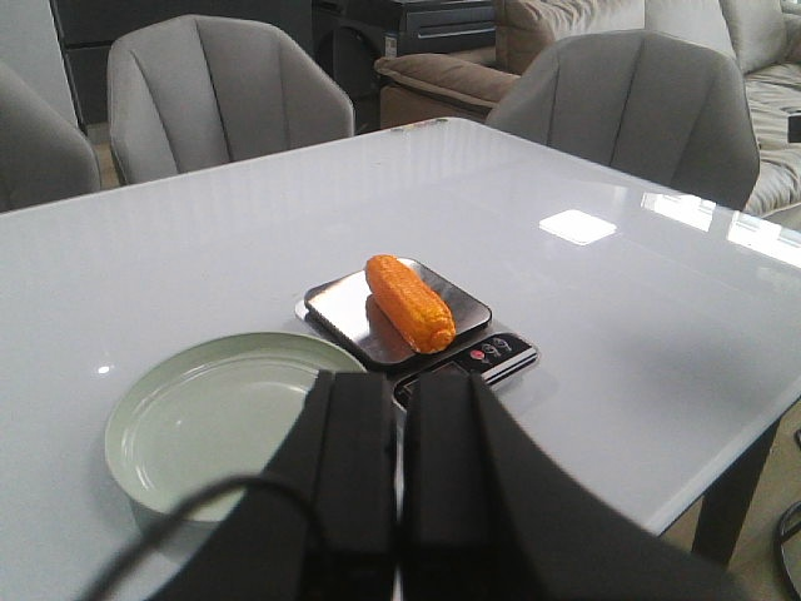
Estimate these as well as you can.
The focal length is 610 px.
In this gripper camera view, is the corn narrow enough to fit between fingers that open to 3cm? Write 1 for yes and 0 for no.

0

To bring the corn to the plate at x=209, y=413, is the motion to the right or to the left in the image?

left

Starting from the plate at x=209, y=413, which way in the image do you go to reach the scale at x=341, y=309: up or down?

up

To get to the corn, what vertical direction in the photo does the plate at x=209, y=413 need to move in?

up

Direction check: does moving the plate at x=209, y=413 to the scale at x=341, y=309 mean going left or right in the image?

right

